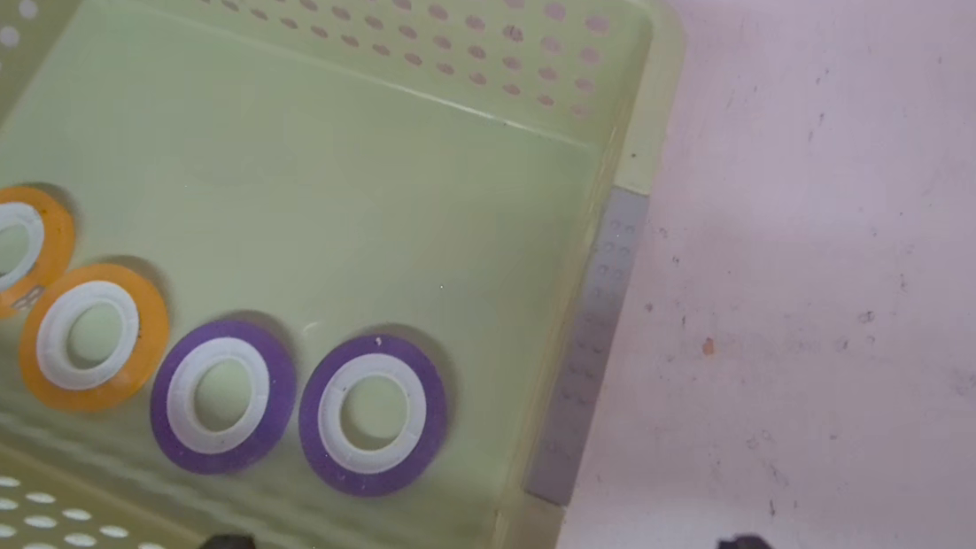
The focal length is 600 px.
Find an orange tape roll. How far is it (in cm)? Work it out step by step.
Position in the image: (66, 386)
Edge pixels: (35, 303), (150, 376)
Size in pixels = sqrt((150 - 35)^2 + (376 - 303)^2) = 136 px
Actual size: about 5.5 cm
Depth = focal length * actual size / size in pixels = 600 * 5.5 / 136 = 24.3 cm
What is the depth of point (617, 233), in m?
0.170
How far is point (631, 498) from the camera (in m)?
0.223
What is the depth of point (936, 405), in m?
0.232
